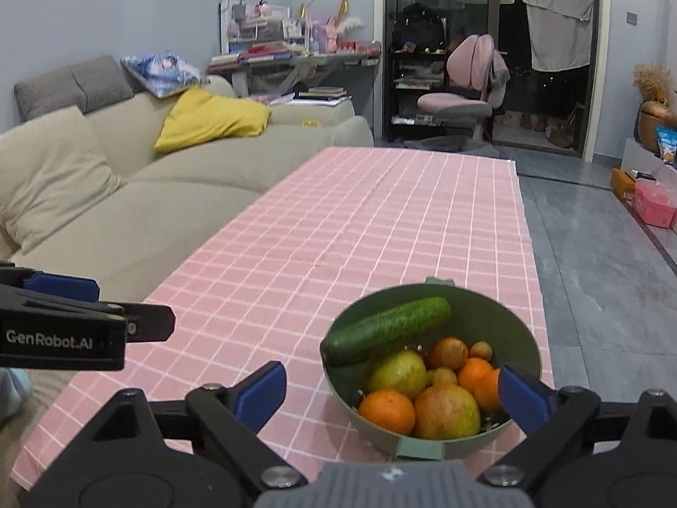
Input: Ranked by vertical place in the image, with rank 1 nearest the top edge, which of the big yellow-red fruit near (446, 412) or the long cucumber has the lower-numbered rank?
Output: the long cucumber
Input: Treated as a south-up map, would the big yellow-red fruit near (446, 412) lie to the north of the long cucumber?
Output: yes
